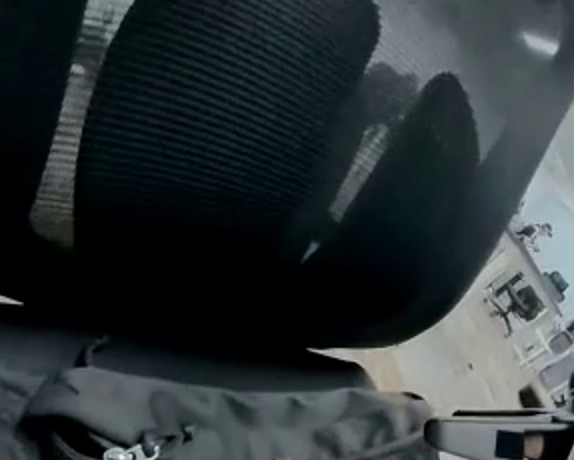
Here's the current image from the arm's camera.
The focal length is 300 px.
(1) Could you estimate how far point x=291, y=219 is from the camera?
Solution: about 21.4 cm
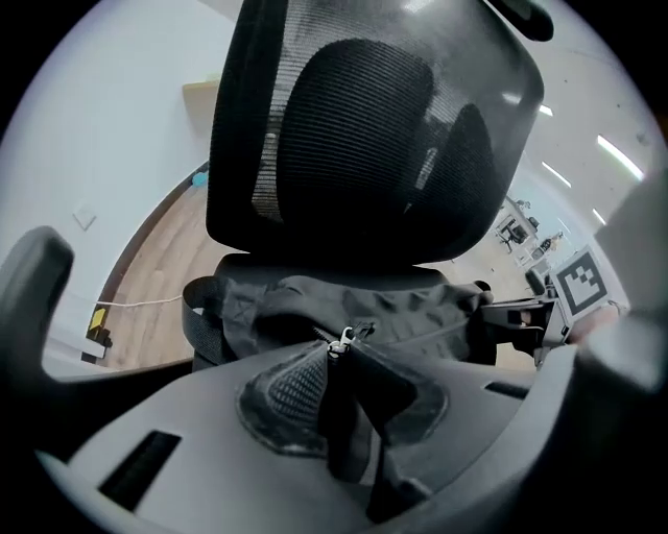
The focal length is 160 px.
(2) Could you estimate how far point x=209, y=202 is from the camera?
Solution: about 15.1 cm
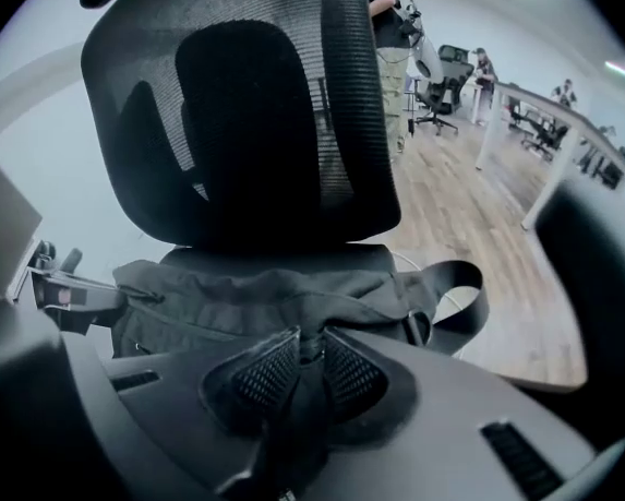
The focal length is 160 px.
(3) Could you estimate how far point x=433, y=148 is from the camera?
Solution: about 122.8 cm
